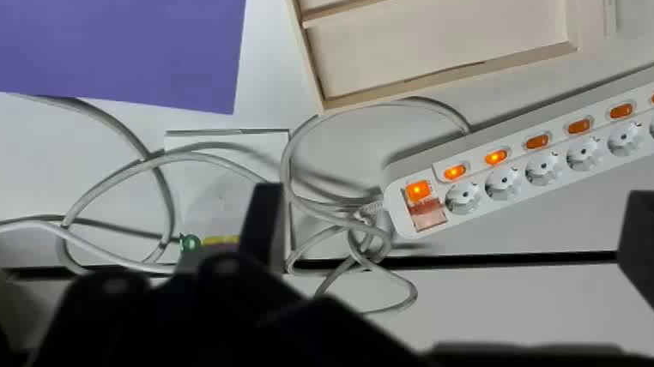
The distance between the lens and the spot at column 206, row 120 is sixty-three centimetres.
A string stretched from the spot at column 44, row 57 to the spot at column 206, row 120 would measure sixteen centimetres.
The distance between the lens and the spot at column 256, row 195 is fifteen centimetres.
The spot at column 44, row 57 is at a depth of fifty-eight centimetres.
